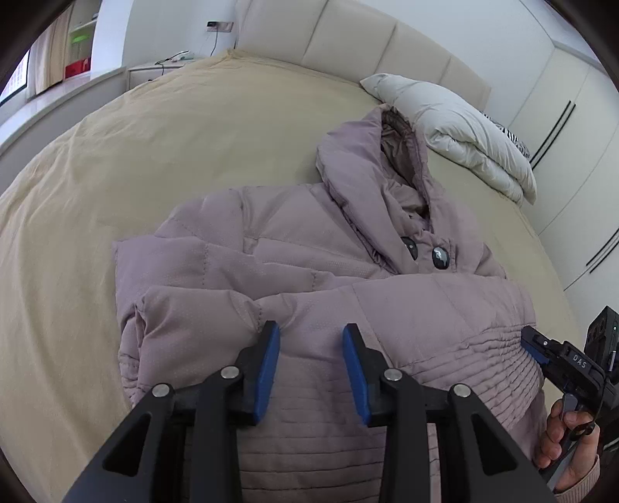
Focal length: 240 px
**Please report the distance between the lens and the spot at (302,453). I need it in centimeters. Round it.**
Looks like 8 centimeters.

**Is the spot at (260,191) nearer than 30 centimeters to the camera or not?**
yes

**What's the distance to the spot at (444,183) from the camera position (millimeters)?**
I'd estimate 514 millimeters.

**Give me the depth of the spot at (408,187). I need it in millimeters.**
Around 301 millimeters.

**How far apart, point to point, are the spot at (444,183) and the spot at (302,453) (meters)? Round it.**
approx 0.63 meters

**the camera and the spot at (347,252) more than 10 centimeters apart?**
yes

